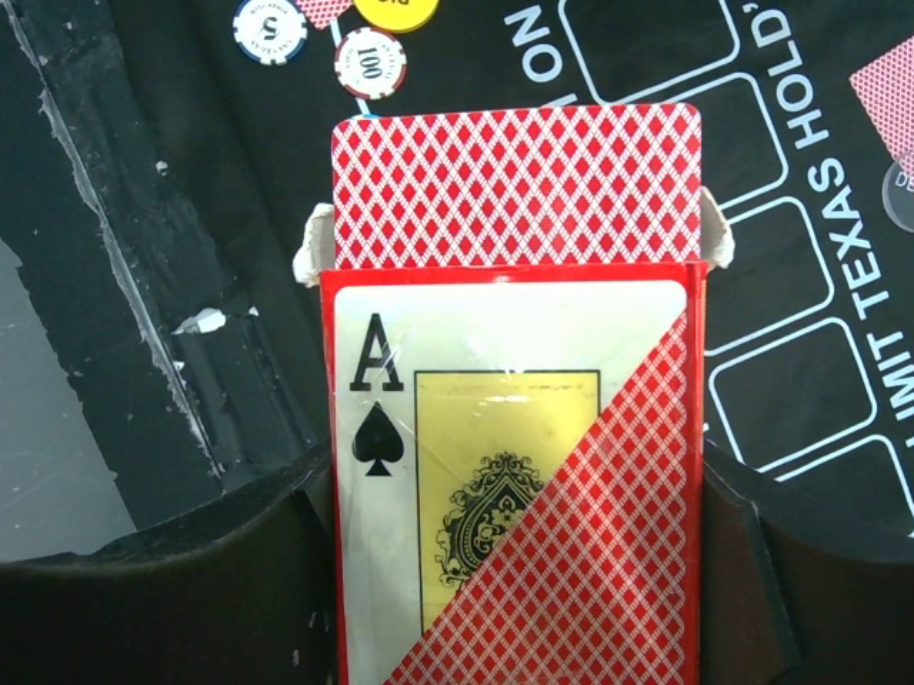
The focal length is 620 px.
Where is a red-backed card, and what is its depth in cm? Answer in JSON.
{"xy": [551, 184], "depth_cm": 10.3}
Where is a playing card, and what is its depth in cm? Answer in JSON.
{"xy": [484, 367], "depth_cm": 10.3}
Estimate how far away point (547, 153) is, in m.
0.102
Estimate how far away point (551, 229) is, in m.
0.103
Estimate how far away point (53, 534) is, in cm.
35.2
